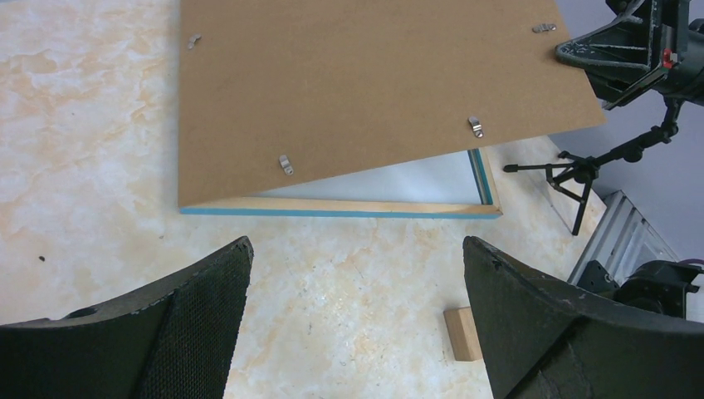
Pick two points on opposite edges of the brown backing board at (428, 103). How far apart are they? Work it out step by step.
Actual size ≈ 41.8 cm
Opposite edges: (179, 103), (597, 103)
Apparent size = 597 - 179 = 418 px
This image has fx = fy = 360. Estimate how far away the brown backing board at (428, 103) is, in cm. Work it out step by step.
Depth = focal length * actual size / apparent size = 360 * 41.8 / 418 = 36.0 cm
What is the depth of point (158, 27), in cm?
43.9
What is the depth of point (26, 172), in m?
0.33
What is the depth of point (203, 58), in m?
0.40
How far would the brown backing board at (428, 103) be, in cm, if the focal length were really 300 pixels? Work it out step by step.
Depth = focal length * actual size / apparent size = 300 * 41.8 / 418 = 30.0 cm
